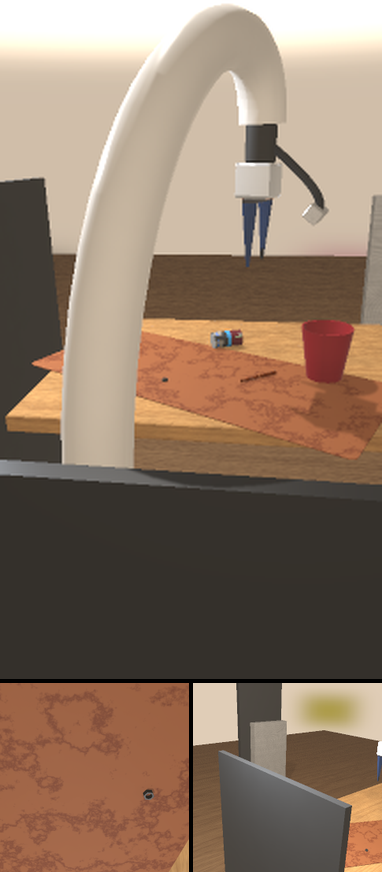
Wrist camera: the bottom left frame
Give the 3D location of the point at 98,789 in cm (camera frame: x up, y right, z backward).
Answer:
(-1.2, 0.4, -35.3)

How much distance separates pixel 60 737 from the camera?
1.030ft

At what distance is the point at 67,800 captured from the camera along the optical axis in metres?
0.359

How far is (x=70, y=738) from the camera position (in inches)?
12.41

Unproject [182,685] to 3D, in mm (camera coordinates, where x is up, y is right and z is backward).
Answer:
(77, 73, -294)

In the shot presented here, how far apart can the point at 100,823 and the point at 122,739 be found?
110 mm

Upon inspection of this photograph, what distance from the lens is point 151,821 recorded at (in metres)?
0.386

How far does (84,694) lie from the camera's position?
0.956 ft

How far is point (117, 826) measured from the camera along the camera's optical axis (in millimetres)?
387

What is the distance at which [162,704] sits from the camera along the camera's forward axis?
11.91 inches

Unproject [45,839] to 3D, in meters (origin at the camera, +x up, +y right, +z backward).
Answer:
(-0.073, -0.058, -0.392)

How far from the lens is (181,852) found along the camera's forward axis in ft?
1.386

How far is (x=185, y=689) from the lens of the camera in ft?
0.973
